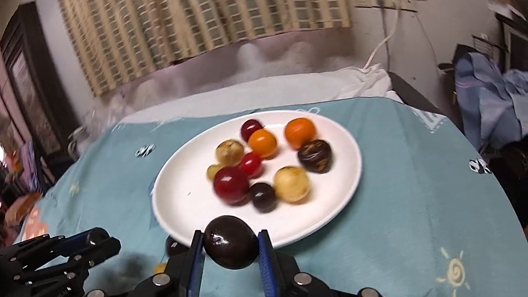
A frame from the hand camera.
The dark fruit at pixel x=230, y=242: how wide (mm)? 31
Depth-wise, the dark fruit at pixel x=230, y=242 or the plate at pixel x=185, y=202: which comes first? dark fruit
How far is it from the orange at pixel x=299, y=130 over to the dark fruit at pixel x=230, y=242 (mm)? 214
